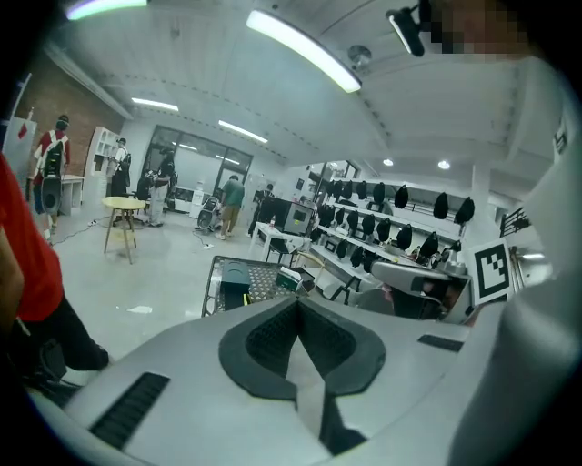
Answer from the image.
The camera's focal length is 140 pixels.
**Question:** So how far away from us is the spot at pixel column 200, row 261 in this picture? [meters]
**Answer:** 1.823 m

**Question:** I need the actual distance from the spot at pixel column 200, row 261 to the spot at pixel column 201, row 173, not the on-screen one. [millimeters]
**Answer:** 3419 mm

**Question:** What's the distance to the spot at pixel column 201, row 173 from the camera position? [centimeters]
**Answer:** 375.6 cm

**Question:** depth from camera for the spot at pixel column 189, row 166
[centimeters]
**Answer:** 347.3 cm

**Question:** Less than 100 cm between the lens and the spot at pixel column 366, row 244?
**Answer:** No

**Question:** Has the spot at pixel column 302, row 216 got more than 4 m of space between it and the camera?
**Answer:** No

